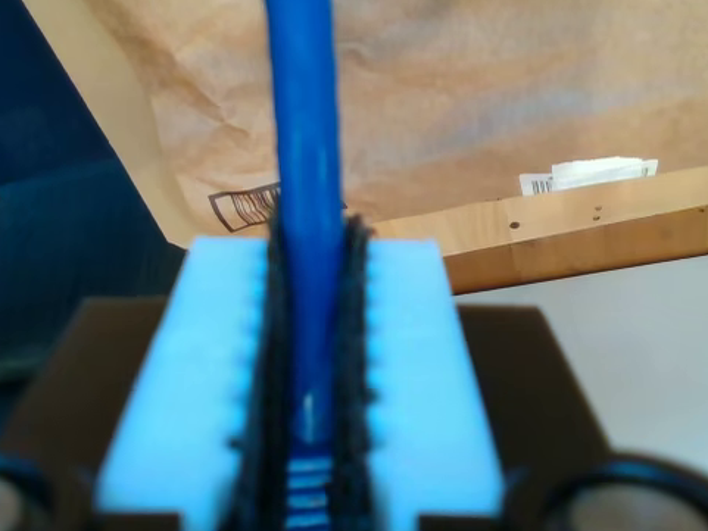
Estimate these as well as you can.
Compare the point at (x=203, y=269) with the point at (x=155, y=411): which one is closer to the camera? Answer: point at (x=155, y=411)
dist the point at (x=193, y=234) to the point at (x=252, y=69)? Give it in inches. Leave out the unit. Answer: 5.4
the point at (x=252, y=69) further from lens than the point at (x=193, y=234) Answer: no
